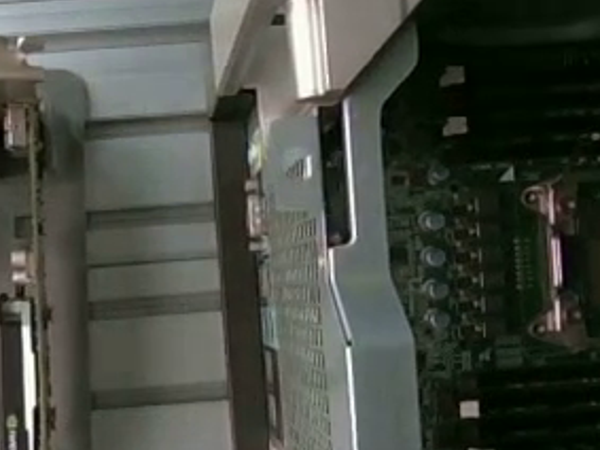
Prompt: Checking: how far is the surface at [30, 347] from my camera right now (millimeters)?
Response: 276 millimeters.

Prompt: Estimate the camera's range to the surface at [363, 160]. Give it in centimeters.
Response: 22.7 centimeters.

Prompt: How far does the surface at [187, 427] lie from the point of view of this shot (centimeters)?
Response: 36.2 centimeters.

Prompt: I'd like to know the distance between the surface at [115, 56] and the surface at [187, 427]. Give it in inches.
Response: 6.6 inches.

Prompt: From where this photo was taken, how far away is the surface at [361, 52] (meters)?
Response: 0.216 meters.

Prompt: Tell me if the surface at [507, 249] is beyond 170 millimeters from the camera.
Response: Yes.

